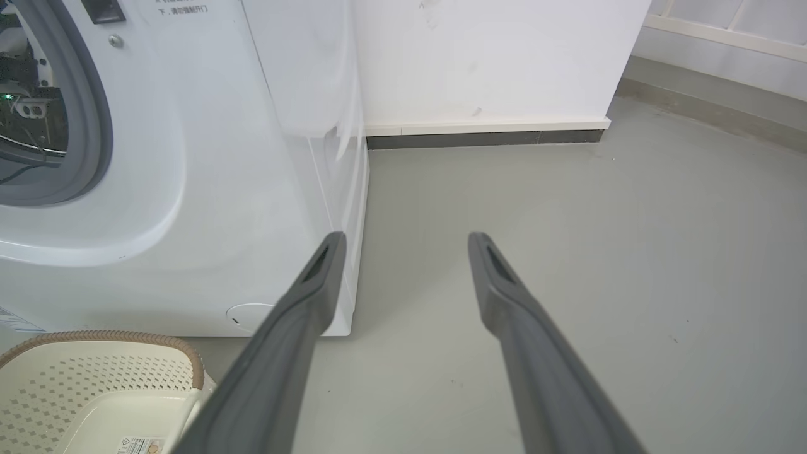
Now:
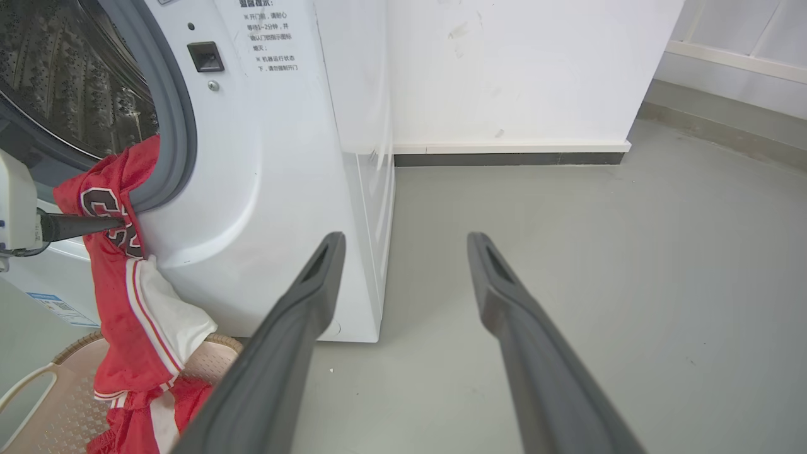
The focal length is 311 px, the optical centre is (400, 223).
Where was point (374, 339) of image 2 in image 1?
[346, 332]
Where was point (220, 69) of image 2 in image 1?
[121, 19]
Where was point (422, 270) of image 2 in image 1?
[398, 258]
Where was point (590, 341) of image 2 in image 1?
[572, 324]
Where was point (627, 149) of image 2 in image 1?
[606, 125]
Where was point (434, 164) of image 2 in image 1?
[409, 146]
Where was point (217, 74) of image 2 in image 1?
[117, 26]
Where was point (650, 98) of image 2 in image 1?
[629, 74]
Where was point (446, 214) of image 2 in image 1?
[422, 198]
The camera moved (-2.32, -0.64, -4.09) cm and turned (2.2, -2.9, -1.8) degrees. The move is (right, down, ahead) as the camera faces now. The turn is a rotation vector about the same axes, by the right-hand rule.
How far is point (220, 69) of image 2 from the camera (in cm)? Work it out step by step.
Match in image 1: (121, 19)
Lens distortion: too large to triangulate
Estimated depth: about 24.6 cm
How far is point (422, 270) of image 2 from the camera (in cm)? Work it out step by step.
Match in image 1: (398, 258)
Lens distortion: small
Without the rotation = (398, 258) rotated by (-2.2, 2.9, 1.8) degrees = (412, 270)
Shift in x = 412 - 422 = -10 px
Pixels from centre = 412 - 400 = 12 px
Depth = (focal length * move right - pixels from centre * move ahead) / shift = (311 * (-2.32) - 12 * (-4.09)) / (-10) = (-721.52 - (-49.08)) / (-10) = -672.44 / (-10) = 67.2 cm
